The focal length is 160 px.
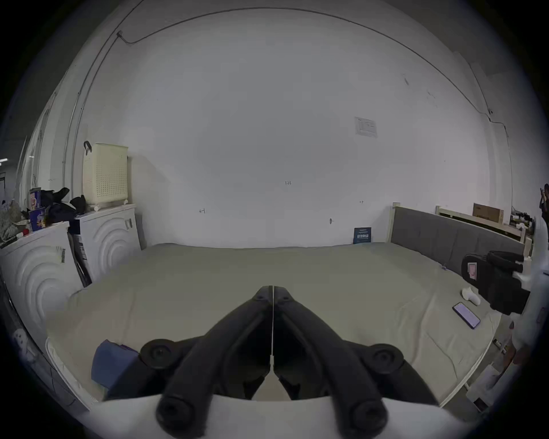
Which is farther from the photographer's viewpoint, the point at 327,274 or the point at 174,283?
the point at 327,274

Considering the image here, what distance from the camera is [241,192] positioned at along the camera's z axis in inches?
44.42

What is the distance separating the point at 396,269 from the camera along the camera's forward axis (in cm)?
71.5

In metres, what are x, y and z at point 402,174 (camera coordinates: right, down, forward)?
(1.170, -0.417, 1.147)

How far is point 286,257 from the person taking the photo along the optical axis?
99.2 cm

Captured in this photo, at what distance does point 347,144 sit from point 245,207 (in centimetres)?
91.8

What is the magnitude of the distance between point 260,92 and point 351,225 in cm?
127.3

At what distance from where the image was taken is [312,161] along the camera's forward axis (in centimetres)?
110.8

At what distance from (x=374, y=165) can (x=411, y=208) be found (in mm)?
615

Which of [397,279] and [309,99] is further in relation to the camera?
[309,99]

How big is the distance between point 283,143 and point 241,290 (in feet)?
3.187

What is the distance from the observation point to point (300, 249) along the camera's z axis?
1.132 m

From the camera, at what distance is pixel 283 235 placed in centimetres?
119.9

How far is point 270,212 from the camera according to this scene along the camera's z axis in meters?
1.164

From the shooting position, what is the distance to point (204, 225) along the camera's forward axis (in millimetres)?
1158

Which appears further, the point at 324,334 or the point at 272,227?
the point at 272,227

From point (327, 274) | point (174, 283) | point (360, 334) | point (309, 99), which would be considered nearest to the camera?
point (360, 334)

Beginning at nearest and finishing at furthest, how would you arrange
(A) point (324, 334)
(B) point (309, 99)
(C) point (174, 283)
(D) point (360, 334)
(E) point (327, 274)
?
(A) point (324, 334) → (D) point (360, 334) → (C) point (174, 283) → (E) point (327, 274) → (B) point (309, 99)

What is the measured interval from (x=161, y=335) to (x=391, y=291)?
0.886 meters

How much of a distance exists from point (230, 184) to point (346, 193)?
873mm

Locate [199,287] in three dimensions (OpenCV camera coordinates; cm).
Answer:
(-33.1, 29.3, 62.4)

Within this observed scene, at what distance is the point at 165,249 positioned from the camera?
1.022m

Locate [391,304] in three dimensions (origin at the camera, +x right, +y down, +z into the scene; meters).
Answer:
(0.459, 0.330, 0.474)
